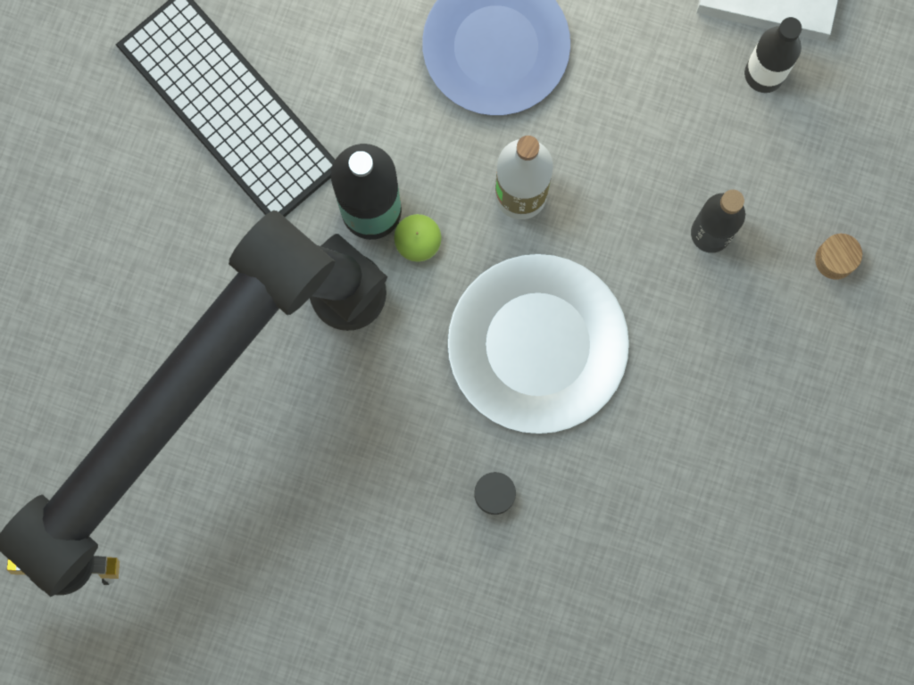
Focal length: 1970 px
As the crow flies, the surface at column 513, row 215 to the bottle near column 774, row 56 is 1.4 feet.
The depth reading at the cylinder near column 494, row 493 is 9.1 feet.
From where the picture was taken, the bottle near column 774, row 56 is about 9.0 feet away.
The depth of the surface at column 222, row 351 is 7.5 feet.
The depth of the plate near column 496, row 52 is 9.5 feet.
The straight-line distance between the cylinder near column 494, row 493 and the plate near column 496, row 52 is 2.1 feet.
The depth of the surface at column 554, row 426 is 9.2 feet.
